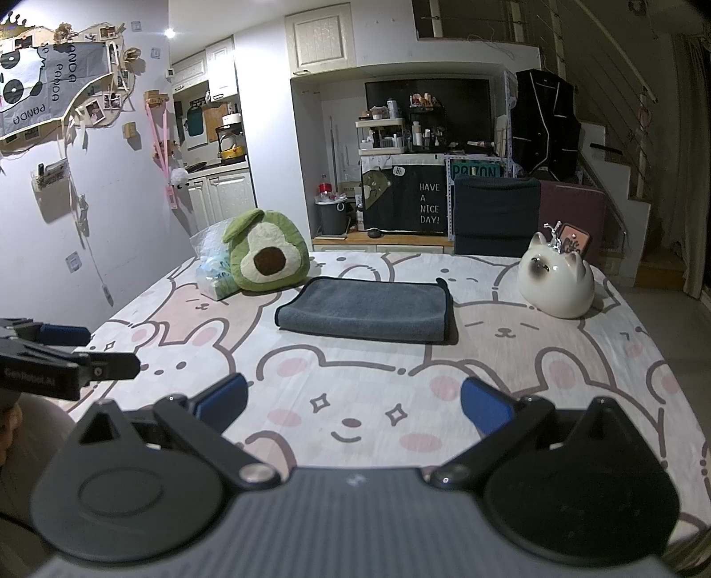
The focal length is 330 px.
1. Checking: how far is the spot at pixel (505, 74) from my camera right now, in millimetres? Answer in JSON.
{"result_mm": 1527}
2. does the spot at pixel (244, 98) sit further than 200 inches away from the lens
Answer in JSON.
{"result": false}
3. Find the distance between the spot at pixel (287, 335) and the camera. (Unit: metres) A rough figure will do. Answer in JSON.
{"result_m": 0.57}
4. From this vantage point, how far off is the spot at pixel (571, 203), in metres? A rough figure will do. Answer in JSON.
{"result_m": 1.62}
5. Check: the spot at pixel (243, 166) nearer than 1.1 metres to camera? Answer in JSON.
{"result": false}
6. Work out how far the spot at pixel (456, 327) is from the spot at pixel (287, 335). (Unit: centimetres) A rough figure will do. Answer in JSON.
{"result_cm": 29}
